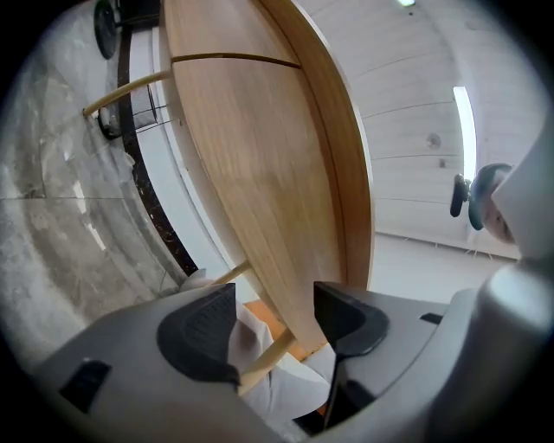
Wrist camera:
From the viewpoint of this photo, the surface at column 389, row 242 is 1.9 m away.
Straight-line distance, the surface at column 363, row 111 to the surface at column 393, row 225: 2.3 m.
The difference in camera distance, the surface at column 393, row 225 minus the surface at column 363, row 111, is 0.4 m.
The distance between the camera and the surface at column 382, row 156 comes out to 1.9 m.
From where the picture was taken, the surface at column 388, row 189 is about 2.1 m away.
